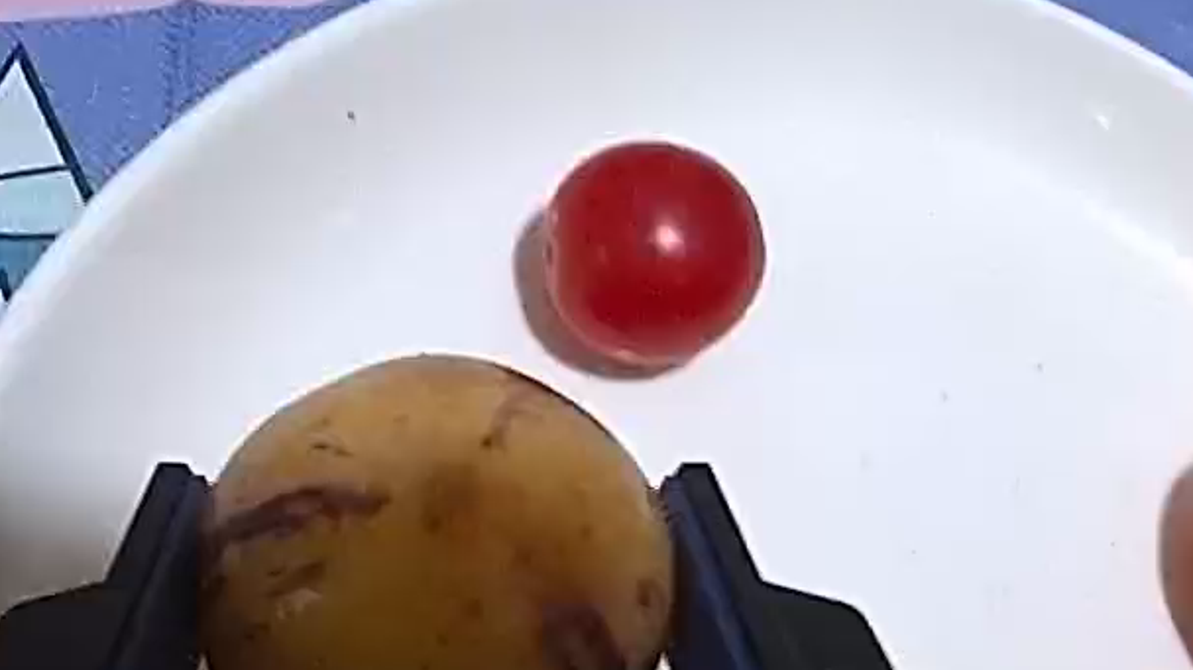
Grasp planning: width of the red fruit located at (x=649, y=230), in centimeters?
3.0 centimeters
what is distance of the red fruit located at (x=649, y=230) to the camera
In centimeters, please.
15.4 centimeters
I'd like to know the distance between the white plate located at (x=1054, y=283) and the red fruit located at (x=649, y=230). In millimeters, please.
86 millimeters
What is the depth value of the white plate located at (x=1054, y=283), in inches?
7.4 inches
